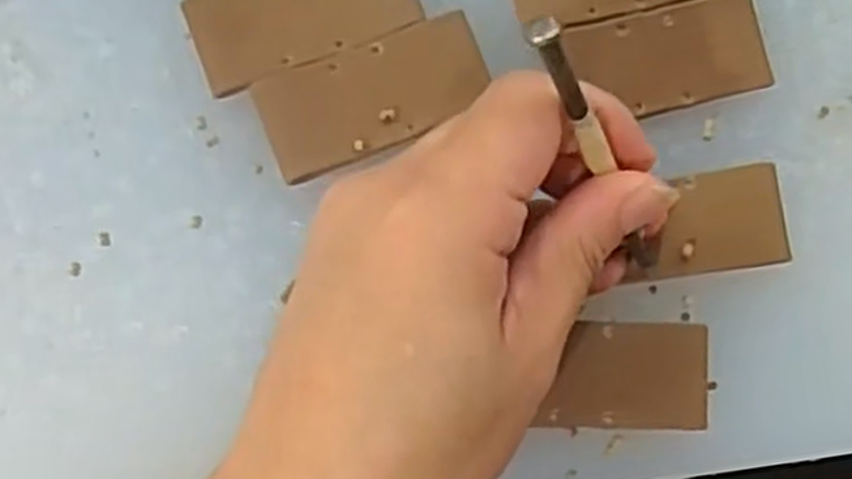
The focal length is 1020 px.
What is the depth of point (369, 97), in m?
0.274
